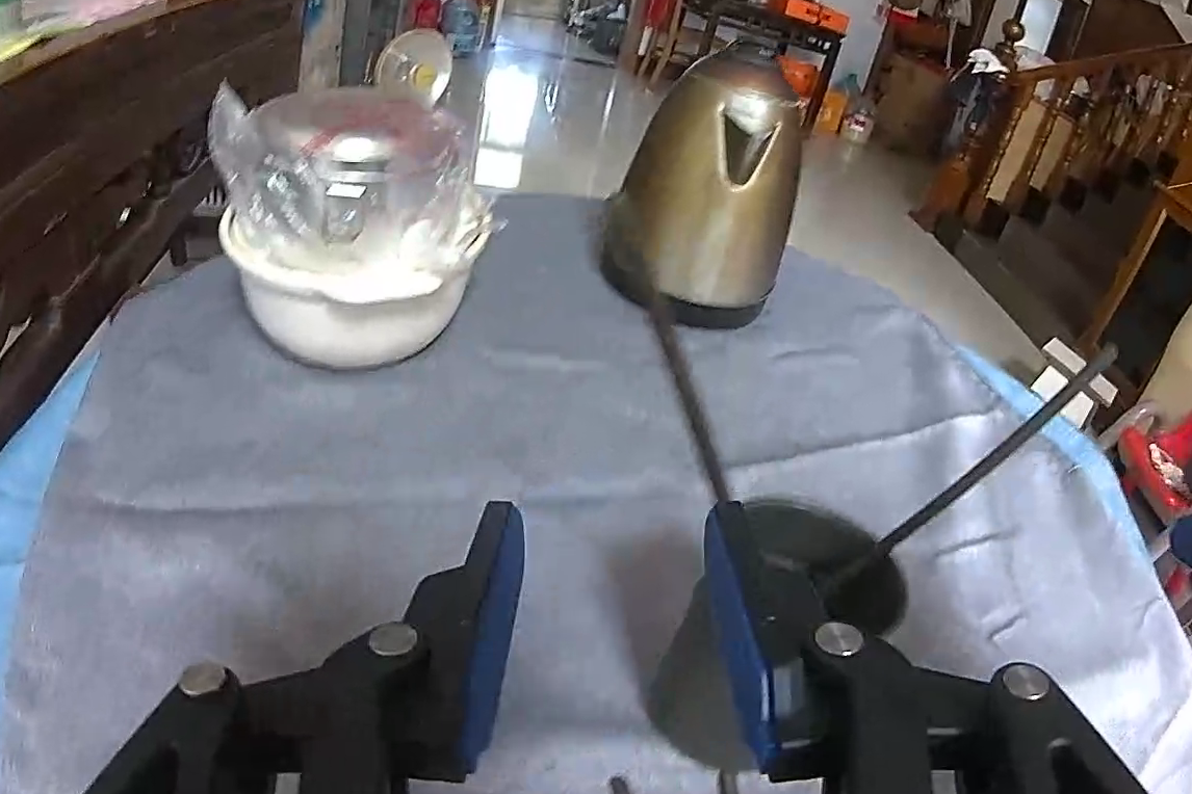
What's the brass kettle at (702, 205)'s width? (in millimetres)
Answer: Roughly 135 mm
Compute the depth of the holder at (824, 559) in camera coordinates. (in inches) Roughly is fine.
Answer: Roughly 9 in
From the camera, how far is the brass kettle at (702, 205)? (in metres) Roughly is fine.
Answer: Roughly 0.46 m
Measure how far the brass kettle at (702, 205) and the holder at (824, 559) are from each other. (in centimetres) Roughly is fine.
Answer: Roughly 30 cm
